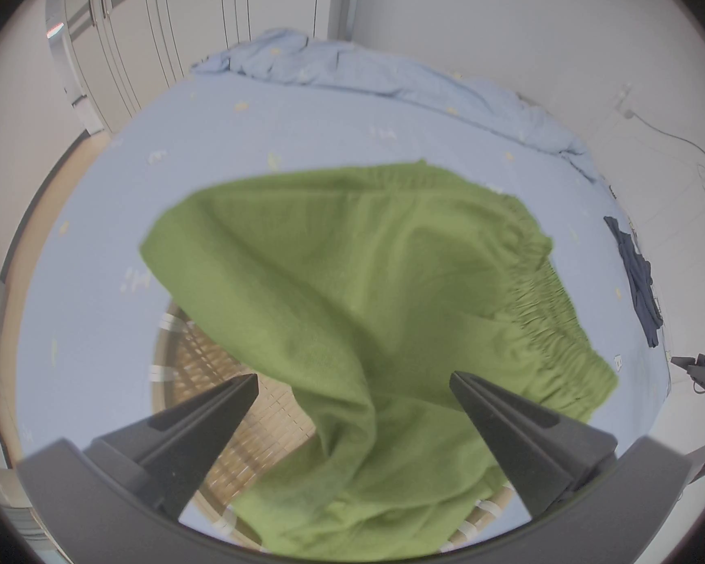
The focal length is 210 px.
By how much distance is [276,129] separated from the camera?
288mm

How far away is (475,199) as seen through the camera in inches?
4.95

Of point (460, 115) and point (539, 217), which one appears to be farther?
point (460, 115)

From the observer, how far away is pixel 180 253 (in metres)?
0.071

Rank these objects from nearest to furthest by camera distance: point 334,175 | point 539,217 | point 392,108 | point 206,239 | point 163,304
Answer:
1. point 206,239
2. point 334,175
3. point 163,304
4. point 539,217
5. point 392,108

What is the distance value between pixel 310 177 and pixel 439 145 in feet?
1.133

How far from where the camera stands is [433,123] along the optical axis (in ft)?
1.204

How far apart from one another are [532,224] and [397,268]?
0.427 feet

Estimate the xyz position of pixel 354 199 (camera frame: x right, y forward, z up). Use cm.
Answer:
(0.1, 12.9, 5.3)

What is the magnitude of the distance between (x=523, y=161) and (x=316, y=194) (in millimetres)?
595

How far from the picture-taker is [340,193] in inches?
4.96

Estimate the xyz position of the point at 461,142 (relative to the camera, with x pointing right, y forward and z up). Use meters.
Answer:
(0.226, 0.354, 0.288)

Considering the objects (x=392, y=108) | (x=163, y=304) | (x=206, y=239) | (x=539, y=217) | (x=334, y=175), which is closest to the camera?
(x=206, y=239)

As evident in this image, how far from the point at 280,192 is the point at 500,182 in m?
0.413

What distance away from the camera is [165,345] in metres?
0.082

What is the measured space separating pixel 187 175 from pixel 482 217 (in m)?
0.365

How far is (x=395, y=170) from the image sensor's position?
0.456ft

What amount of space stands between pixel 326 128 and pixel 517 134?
0.566 metres

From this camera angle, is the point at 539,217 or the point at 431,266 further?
the point at 539,217

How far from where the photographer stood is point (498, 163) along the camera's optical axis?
35.2 centimetres

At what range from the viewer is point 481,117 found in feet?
1.368

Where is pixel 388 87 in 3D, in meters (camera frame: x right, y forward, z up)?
(0.083, 0.373, 0.454)
